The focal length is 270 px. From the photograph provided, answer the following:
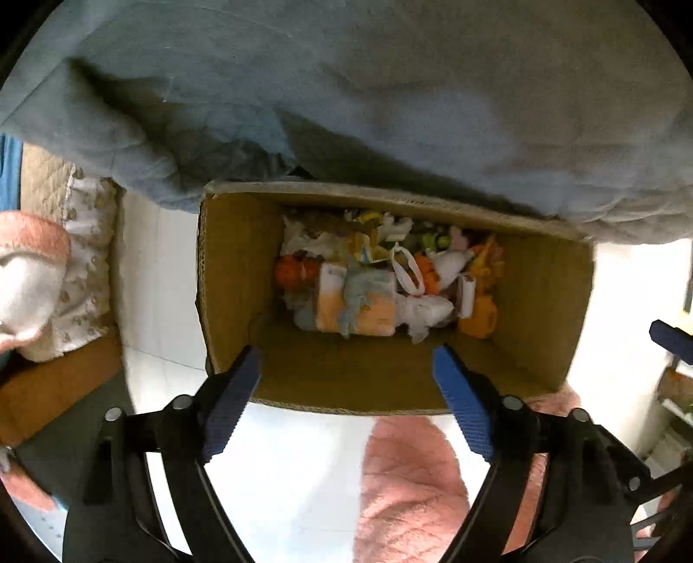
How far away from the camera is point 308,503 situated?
0.607 meters

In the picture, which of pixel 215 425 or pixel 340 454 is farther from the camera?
pixel 340 454

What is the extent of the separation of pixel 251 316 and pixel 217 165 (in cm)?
17.4

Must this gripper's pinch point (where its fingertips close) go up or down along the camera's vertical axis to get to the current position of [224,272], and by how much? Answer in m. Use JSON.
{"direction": "up", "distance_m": 0.042}

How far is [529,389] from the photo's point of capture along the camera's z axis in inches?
8.98

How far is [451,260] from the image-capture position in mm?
365

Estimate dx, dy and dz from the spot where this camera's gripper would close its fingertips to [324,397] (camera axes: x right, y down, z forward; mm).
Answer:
(-21, 68, 84)

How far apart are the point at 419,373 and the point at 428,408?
0.227 ft

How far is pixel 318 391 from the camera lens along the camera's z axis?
223mm

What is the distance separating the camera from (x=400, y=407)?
212 millimetres

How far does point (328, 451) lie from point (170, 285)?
0.576 metres

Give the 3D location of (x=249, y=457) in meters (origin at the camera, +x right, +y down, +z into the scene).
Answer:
(-0.277, 0.490, 0.573)

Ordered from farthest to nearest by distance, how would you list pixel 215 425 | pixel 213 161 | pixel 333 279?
1. pixel 333 279
2. pixel 213 161
3. pixel 215 425

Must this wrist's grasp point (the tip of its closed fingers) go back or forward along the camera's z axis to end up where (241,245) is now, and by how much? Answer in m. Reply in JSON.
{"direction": "forward", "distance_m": 0.099}

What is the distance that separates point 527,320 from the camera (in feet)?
0.937

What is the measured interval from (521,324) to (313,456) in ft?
1.929

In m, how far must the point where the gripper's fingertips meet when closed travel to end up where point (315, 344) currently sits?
0.200

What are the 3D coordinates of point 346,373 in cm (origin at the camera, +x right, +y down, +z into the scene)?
(-0.3, 9.7, 26.4)

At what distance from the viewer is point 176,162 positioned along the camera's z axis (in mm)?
192

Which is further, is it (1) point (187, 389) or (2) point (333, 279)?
(1) point (187, 389)

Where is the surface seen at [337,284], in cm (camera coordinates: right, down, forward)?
(-1.5, 0.5, 32.7)

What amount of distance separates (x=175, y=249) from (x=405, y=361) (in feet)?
1.834

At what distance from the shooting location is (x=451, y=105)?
109mm

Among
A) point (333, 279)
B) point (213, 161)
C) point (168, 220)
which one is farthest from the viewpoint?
point (168, 220)

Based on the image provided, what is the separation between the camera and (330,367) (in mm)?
271

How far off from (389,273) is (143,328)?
2.212ft

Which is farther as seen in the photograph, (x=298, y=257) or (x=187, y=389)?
(x=187, y=389)
